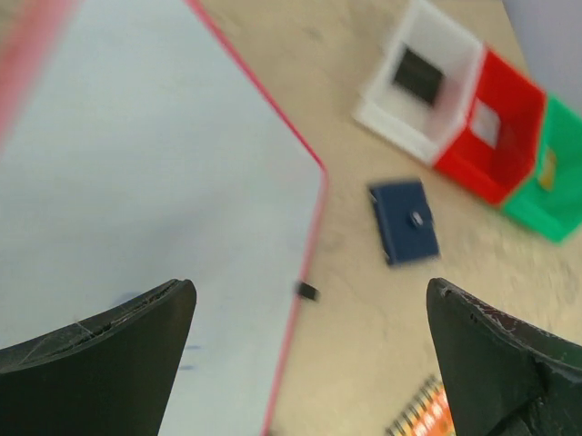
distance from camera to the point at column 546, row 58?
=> Depth: 649 mm.
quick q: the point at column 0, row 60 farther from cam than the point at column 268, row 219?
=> Yes.
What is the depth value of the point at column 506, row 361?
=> About 79 mm.
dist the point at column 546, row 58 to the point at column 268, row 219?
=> Best guess: 628 mm.
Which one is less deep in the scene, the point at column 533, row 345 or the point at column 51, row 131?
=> The point at column 533, row 345 is the nearer one.
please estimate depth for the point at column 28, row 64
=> About 171 mm from the camera.
